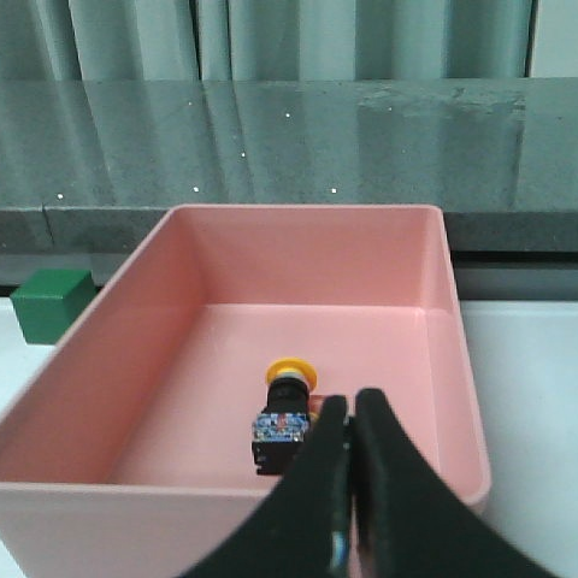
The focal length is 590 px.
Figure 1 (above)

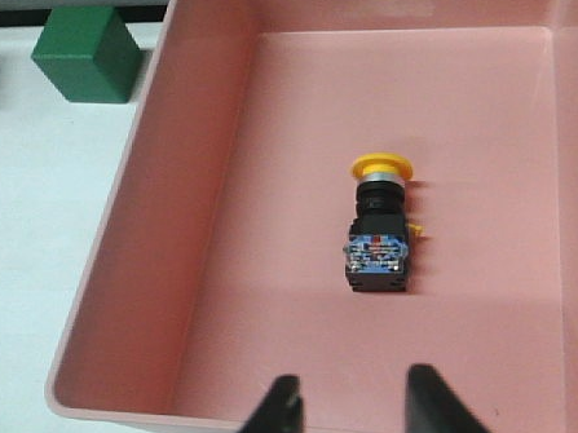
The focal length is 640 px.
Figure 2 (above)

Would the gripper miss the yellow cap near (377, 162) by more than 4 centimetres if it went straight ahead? no
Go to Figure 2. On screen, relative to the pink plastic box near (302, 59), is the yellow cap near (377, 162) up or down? down
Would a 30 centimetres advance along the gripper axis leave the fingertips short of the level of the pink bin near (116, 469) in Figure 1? no
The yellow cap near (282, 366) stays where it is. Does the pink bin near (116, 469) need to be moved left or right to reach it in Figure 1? right
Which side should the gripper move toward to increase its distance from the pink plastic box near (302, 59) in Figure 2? right
